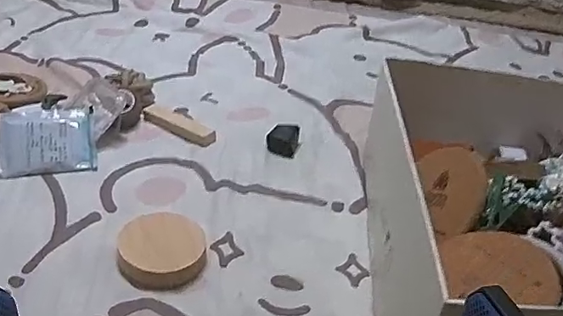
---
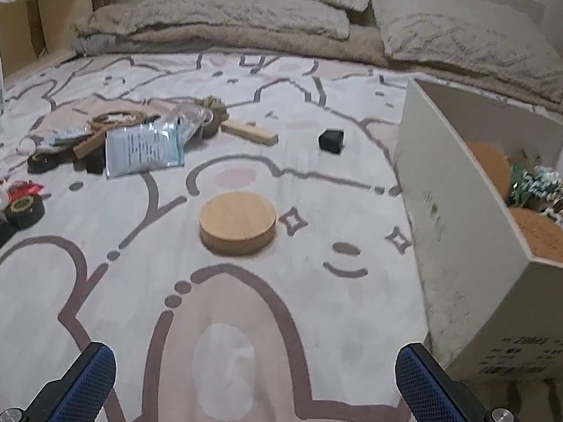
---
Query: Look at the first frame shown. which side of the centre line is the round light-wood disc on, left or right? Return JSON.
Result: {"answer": "left"}
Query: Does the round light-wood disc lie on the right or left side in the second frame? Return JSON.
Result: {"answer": "right"}
